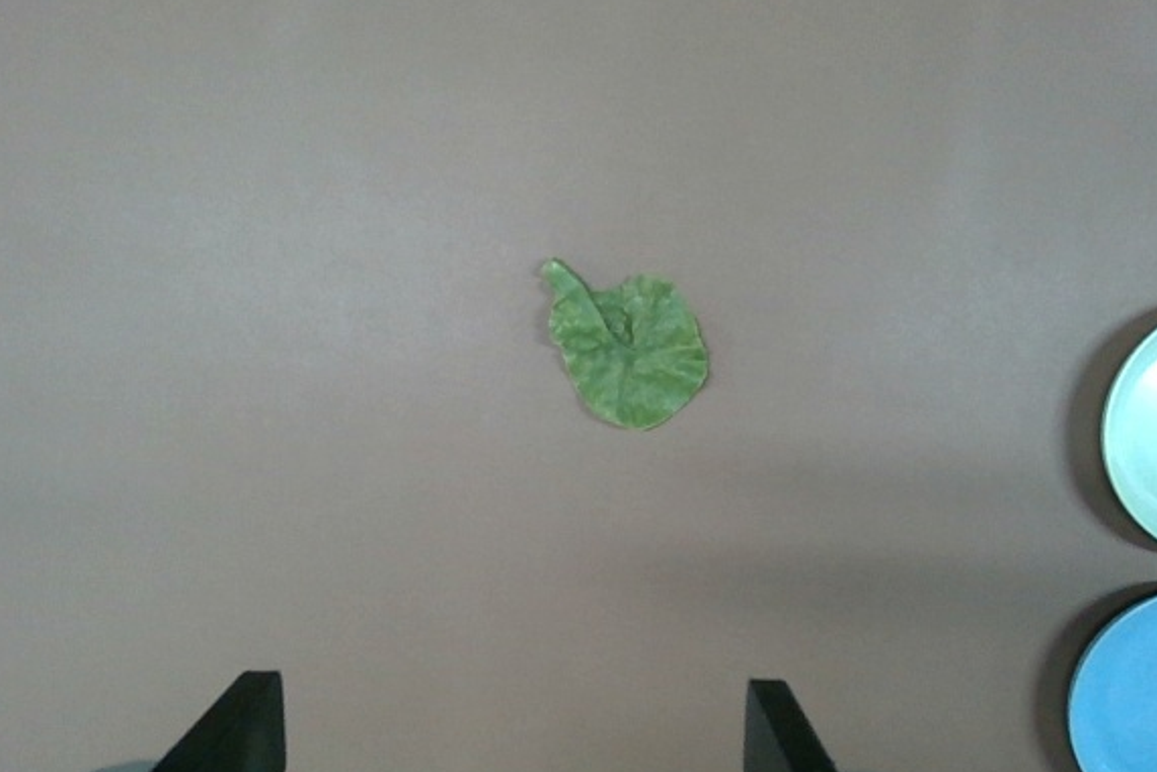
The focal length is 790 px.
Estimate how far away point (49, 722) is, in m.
0.641
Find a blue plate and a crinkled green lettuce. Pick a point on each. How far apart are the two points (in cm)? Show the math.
Blue plate: at (1137, 704), depth ~ 60.5 cm
Crinkled green lettuce: at (629, 339), depth ~ 59.9 cm
Gap in the image plane ~ 48.6 cm
Depth gap = 60.5 - 59.9 = 0.6 cm
Total distance = sqrt(gap in the image plane**2 + depth gap**2) = sqrt(48.6**2 + 0.6**2) = 48.6 cm
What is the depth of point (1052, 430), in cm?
60.1
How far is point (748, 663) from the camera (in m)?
0.622
